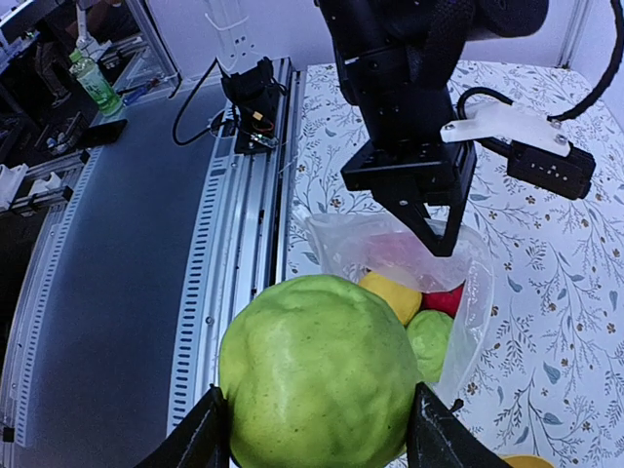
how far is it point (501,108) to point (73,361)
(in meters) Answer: Best guess: 0.645 meters.
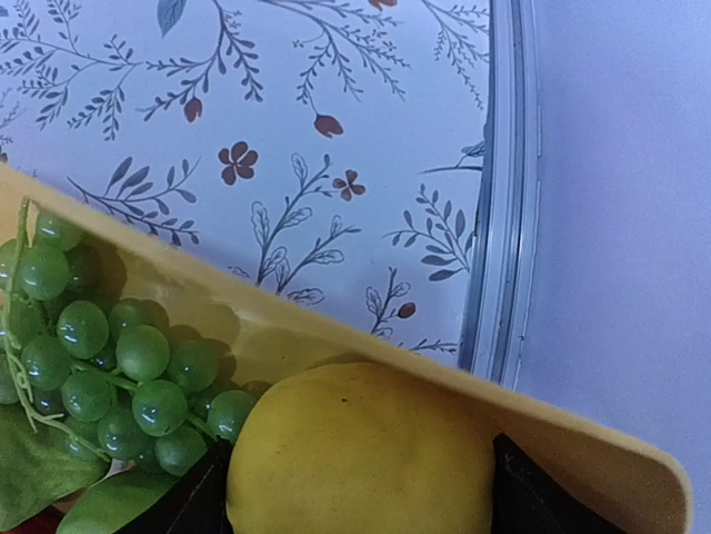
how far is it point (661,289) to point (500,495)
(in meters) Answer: Best guess: 0.119 meters.
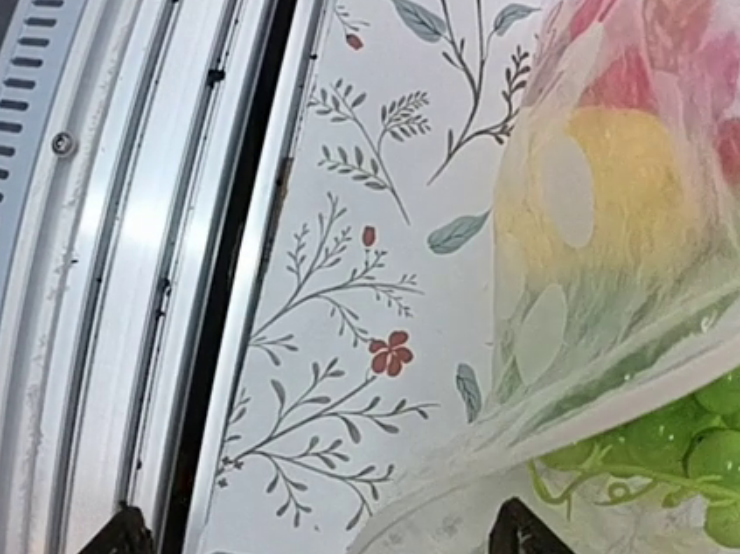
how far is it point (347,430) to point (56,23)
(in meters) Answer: Best guess: 0.231 meters.
